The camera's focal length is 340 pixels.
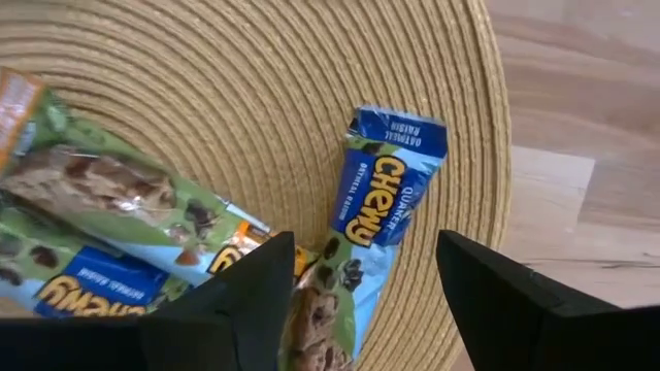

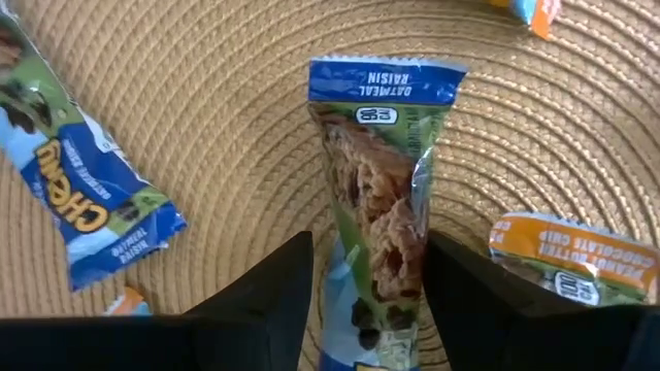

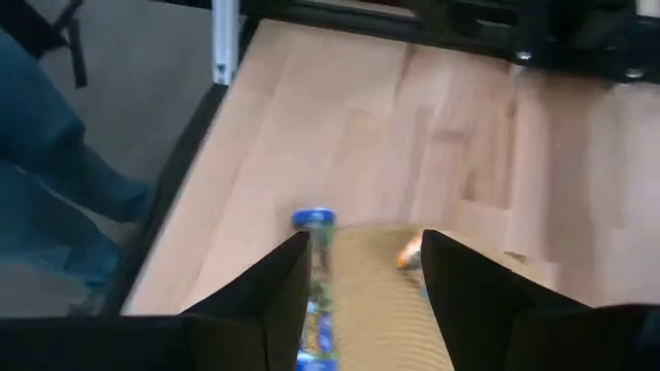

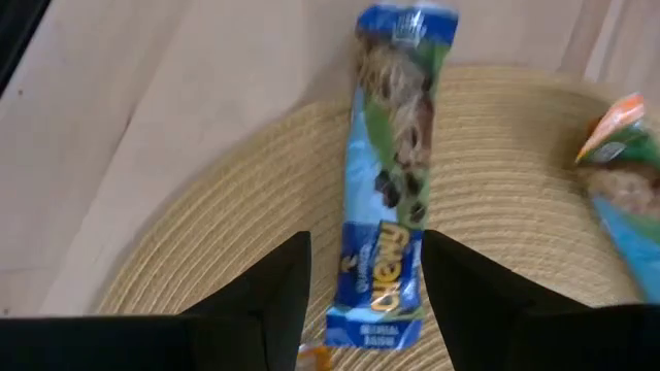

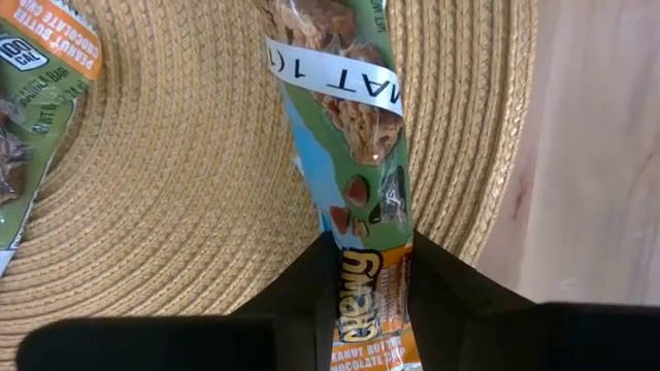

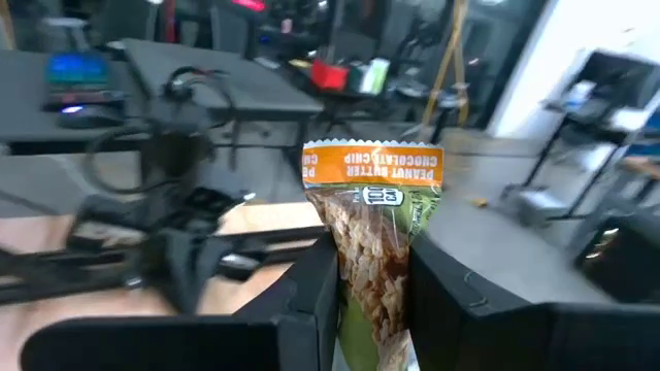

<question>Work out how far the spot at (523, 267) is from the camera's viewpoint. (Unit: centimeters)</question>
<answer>242.5</answer>
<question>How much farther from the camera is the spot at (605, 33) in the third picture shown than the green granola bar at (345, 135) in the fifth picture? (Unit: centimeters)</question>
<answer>24.2</answer>
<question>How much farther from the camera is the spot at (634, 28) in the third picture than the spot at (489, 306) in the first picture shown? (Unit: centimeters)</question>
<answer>26.0</answer>
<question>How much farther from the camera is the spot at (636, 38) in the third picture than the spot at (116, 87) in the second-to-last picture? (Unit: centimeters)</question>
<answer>23.3</answer>
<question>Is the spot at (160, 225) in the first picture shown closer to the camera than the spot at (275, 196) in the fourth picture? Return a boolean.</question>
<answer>True</answer>
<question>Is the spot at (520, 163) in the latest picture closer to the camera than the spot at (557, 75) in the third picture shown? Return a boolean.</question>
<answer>False</answer>
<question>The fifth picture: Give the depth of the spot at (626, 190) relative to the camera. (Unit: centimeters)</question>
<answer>10.9</answer>
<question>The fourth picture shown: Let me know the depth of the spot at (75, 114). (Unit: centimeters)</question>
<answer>14.1</answer>
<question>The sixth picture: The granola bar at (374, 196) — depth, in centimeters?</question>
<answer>9.1</answer>
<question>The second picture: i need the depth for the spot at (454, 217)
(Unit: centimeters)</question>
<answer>10.5</answer>
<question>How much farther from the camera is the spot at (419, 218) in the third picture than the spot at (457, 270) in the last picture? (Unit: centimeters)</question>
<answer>24.0</answer>
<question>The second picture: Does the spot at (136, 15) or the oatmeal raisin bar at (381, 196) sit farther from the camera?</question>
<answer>spot at (136, 15)</answer>
